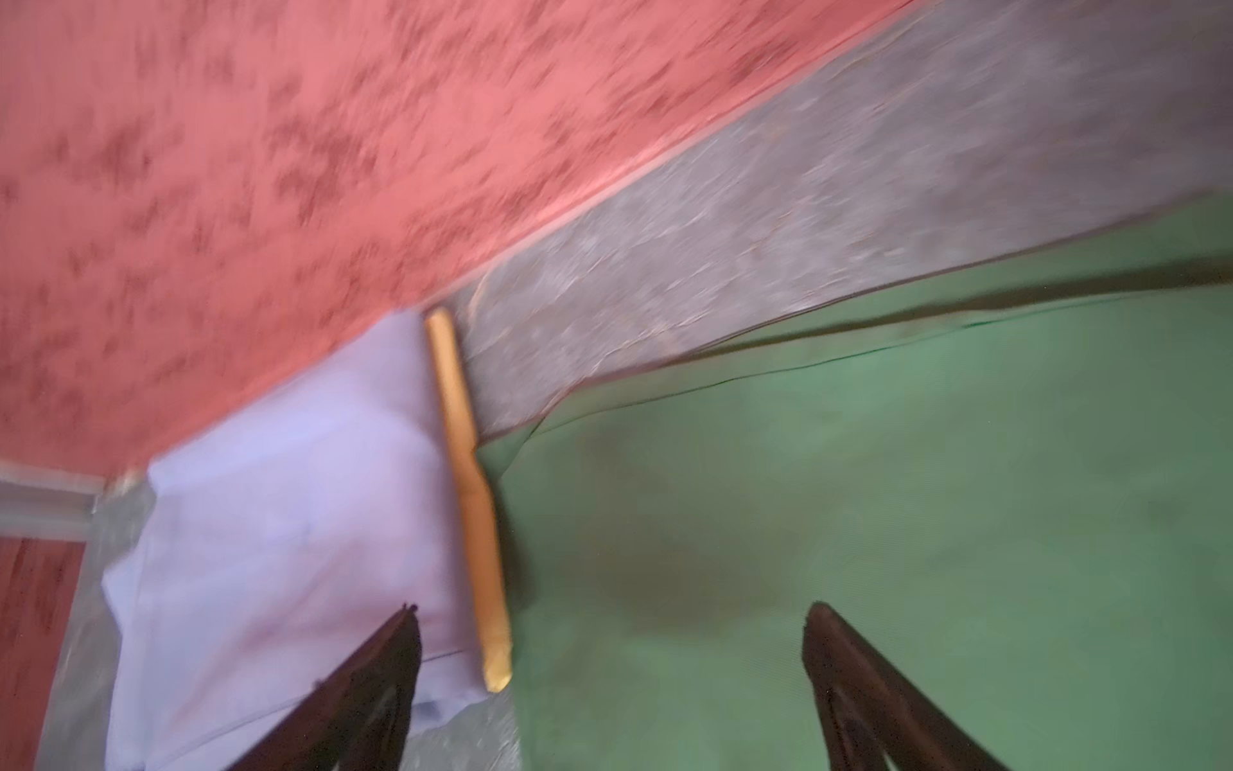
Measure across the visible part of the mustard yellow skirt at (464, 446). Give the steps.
Physical size ≈ 23.4 cm
Endpoints: (441, 307), (505, 687)
Apparent size = √((505 − 441)² + (687 − 307)²) = 385 px
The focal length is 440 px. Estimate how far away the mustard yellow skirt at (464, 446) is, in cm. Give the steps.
Distance = focal length × physical size / apparent size = 440 × 23.4 / 385 = 26.7 cm
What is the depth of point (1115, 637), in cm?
16.6
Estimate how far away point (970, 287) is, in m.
0.227
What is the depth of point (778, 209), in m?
0.284
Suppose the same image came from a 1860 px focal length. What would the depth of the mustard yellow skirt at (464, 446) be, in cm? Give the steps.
Distance = focal length × physical size / apparent size = 1860 × 23.4 / 385 = 113.0 cm
